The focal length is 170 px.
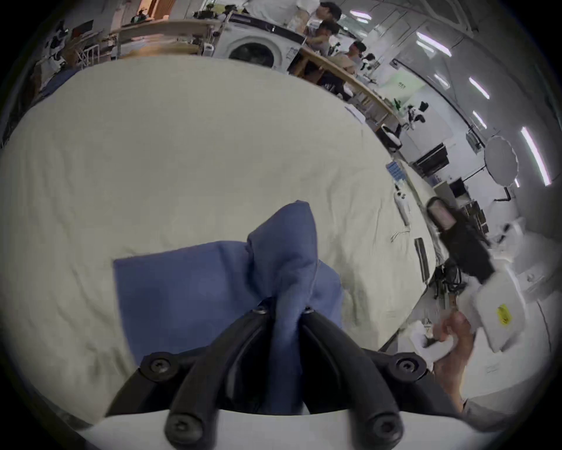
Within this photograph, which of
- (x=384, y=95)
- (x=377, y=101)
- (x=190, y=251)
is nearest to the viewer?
(x=190, y=251)

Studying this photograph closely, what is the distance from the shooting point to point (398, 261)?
35.6cm

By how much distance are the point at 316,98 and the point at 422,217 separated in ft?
2.470

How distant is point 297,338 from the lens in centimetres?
7.7

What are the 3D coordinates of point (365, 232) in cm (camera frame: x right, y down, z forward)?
(17.5, 1.4, 32.0)

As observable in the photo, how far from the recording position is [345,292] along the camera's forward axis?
241 mm

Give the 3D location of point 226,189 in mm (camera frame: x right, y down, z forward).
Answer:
(-72, -48, 212)

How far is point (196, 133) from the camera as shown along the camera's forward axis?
0.737ft

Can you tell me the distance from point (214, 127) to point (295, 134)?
0.186 metres

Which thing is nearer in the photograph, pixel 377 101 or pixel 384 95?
pixel 377 101

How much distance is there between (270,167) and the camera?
26.5cm

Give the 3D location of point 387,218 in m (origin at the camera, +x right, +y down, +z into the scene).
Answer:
(0.297, -0.020, 0.402)

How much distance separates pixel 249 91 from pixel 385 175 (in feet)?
1.809

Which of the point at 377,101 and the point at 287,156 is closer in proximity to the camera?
the point at 287,156

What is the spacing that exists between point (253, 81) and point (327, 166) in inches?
15.92

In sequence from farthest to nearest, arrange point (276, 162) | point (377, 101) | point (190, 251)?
point (377, 101) → point (276, 162) → point (190, 251)

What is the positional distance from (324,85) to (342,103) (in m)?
1.544

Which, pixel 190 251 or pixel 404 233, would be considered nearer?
pixel 190 251

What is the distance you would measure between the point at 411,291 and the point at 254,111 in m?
0.611

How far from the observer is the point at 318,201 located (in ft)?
0.936

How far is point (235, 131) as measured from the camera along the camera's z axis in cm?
26.5

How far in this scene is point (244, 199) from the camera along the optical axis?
21.9cm

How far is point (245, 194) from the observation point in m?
0.222
